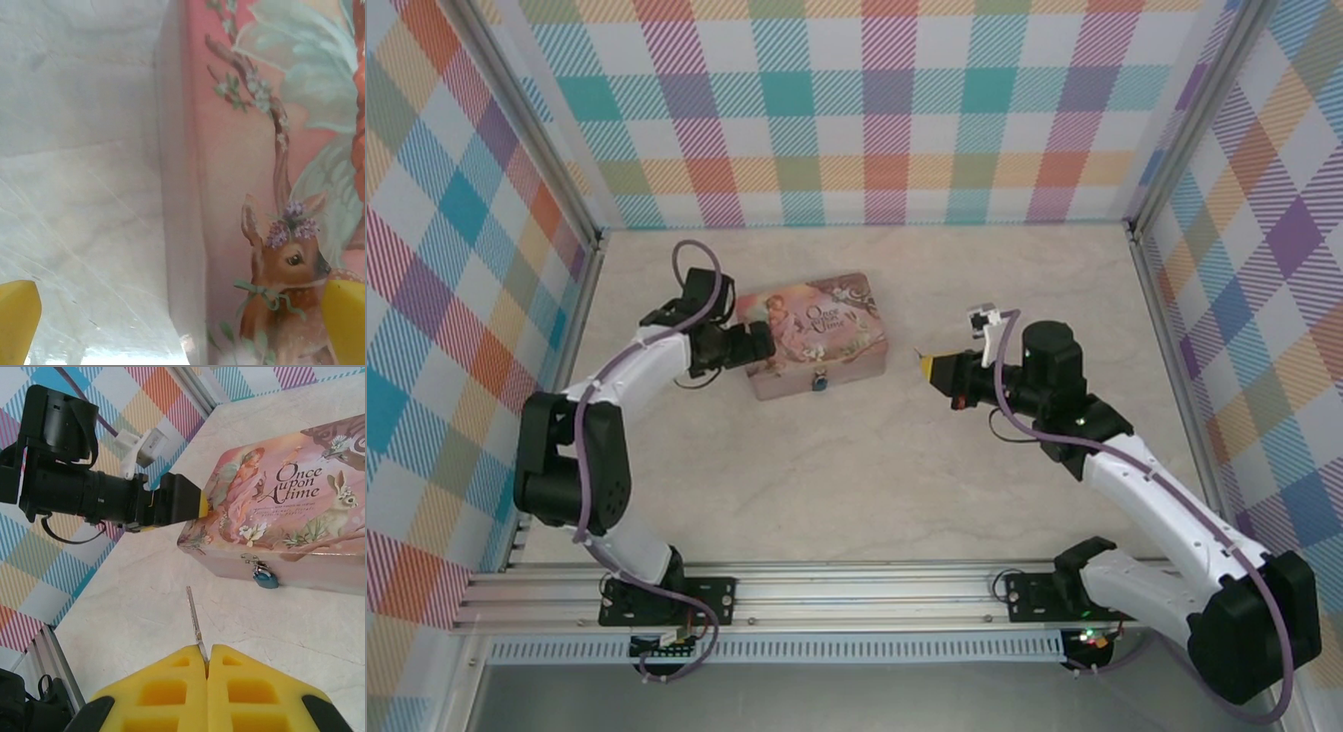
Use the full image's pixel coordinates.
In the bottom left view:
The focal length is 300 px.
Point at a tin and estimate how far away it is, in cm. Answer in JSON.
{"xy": [327, 504], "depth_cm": 28.6}
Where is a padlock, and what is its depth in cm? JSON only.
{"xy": [266, 579], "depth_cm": 34.7}
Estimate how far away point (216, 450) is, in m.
0.67
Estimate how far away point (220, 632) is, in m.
0.39
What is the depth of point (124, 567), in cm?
64.1
